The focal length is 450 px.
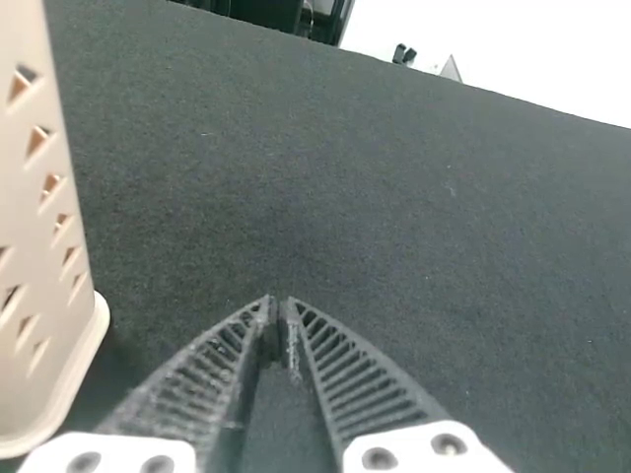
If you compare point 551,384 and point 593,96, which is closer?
point 551,384

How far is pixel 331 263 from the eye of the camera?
0.263 m

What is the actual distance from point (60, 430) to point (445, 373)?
0.585 ft

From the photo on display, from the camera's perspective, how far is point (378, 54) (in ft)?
6.251

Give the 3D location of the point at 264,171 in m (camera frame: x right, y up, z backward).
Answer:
(-0.030, 0.039, -0.299)

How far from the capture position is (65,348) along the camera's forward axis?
0.570 ft

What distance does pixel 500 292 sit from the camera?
28.0 cm

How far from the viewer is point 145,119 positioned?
30.3cm

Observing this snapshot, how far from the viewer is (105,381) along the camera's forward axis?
0.192 metres

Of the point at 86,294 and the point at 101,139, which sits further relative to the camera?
the point at 101,139

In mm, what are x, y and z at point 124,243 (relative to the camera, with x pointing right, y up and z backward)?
(-98, -7, -237)

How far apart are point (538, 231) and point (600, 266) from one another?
4.8cm

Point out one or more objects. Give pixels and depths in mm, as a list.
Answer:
- basket wall [38, 197]: 122 mm

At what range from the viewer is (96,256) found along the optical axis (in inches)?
8.99

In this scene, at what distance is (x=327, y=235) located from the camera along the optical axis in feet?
0.907

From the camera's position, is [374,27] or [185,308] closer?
[185,308]

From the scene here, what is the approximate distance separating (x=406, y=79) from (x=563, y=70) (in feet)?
2.920

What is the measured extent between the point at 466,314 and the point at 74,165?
24.5 cm
